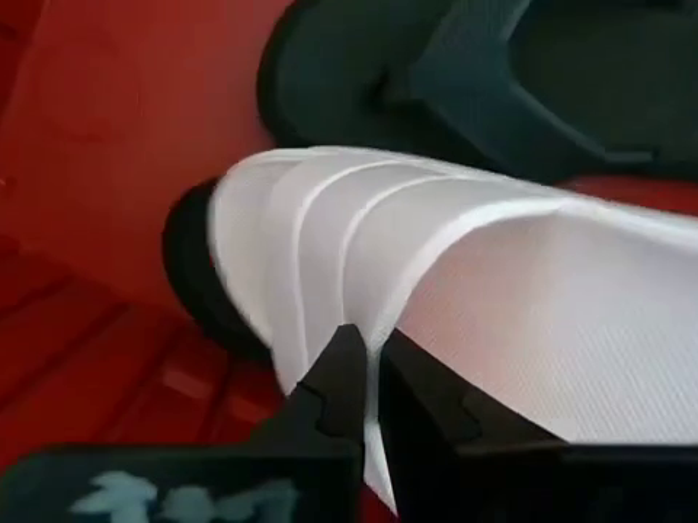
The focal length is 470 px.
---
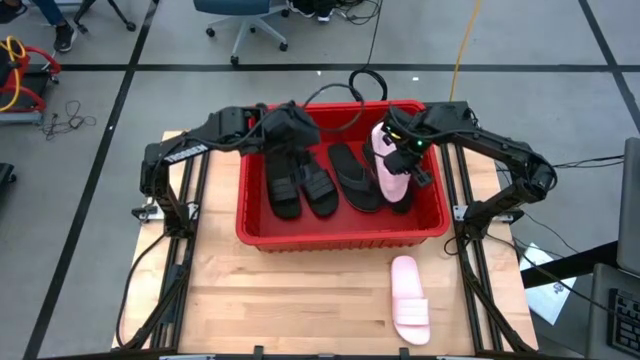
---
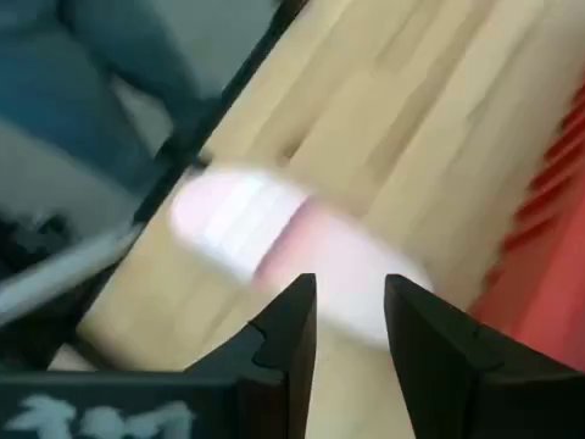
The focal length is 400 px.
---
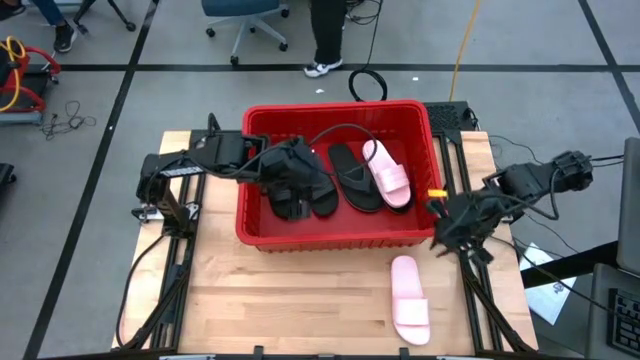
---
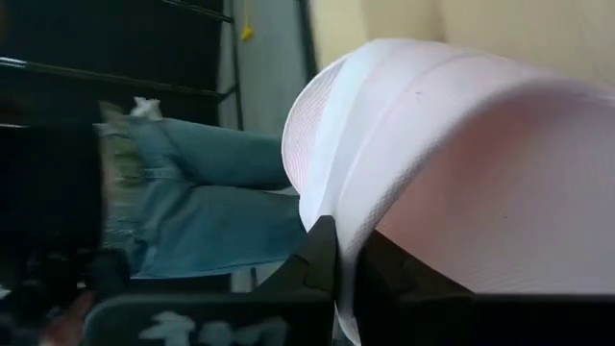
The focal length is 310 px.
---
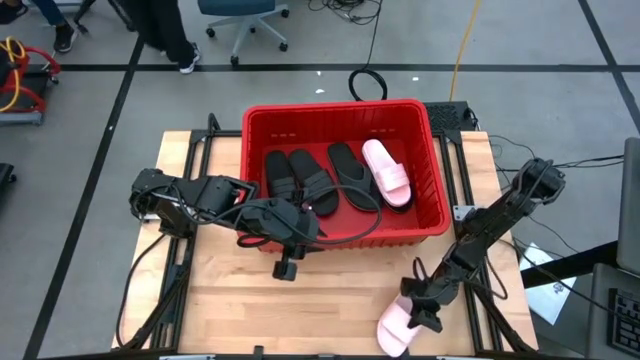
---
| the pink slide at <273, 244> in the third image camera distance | 32 centimetres. |
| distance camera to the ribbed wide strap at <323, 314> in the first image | 13 centimetres. |
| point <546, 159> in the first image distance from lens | 21 centimetres. |
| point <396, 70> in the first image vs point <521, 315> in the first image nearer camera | Point <521, 315> in the first image. |
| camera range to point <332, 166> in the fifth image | 12 centimetres. |
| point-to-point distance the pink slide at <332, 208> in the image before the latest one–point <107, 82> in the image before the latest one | 206 centimetres. |
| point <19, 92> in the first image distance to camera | 23 centimetres. |
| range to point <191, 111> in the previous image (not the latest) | 203 centimetres. |
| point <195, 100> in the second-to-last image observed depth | 204 centimetres. |
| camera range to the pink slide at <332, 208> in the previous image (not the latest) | 11 centimetres. |
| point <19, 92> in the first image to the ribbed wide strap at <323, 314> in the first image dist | 21 centimetres. |
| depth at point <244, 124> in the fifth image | 194 centimetres. |
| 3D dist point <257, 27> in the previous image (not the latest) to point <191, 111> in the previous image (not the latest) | 68 centimetres. |
